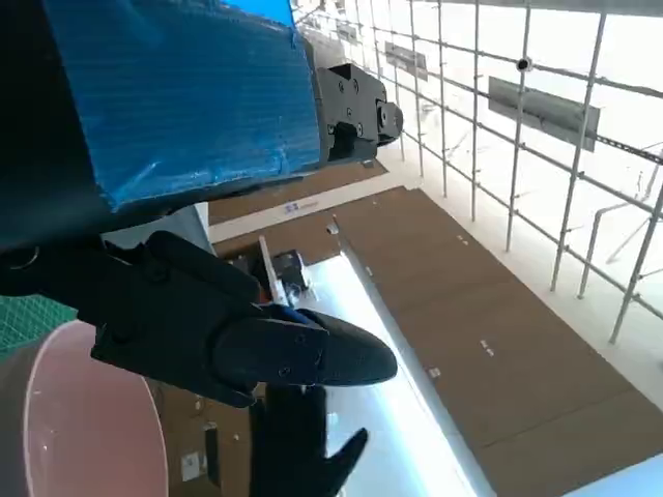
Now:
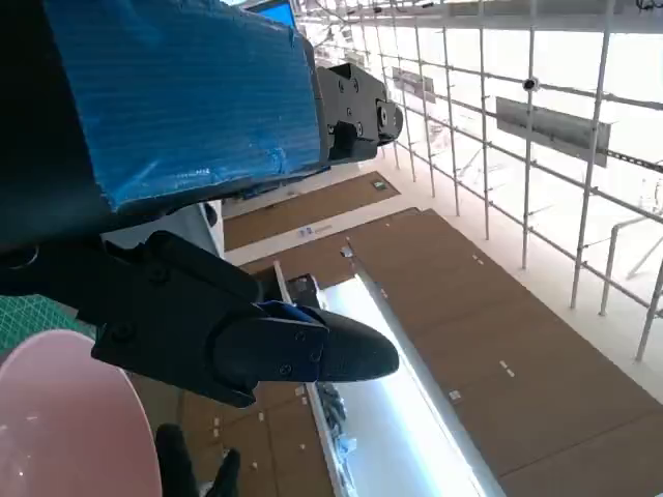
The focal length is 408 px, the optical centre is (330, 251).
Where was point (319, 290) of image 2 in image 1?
[304, 266]
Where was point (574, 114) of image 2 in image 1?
[565, 97]
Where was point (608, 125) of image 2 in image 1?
[598, 110]
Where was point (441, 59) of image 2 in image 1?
[435, 35]
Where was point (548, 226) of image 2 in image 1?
[533, 209]
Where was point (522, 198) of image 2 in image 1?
[509, 180]
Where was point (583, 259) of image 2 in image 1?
[566, 243]
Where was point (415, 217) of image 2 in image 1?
[403, 197]
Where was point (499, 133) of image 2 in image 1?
[490, 113]
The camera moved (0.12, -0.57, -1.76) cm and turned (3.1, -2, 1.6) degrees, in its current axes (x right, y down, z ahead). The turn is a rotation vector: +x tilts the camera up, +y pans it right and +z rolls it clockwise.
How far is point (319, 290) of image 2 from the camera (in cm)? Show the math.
In image 1: (304, 266)
Lens distortion: small
Without the rotation = (304, 266) rotated by (-3.1, 2, -1.6) degrees = (319, 289)
Shift in y = 289 − 290 = -1 px, too small to triangulate
Depth ≈ 319.9 cm
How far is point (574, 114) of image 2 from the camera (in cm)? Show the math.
In image 1: (565, 97)
Lens distortion: small
Without the rotation = (565, 97) rotated by (-3.1, 2, -1.6) degrees = (575, 112)
Shift in y = 112 − 114 = -2 px, too small to triangulate
Depth ≈ 272.4 cm
